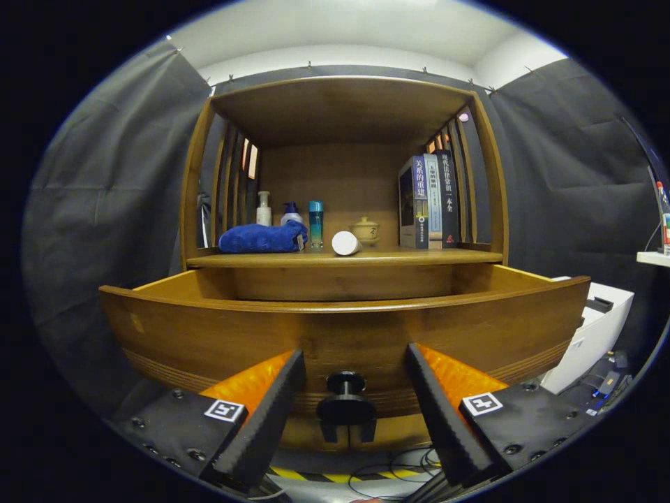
Input: From this vantage point, how far off is point (197, 270)? No need to be exact.
Output: 34 centimetres
Input: Now find how far point (197, 270) is from point (243, 248). No need to be exact.
Output: 13 centimetres
Input: Please report the distance between the lens and point (261, 418). No need to be exact.
Output: 6 centimetres
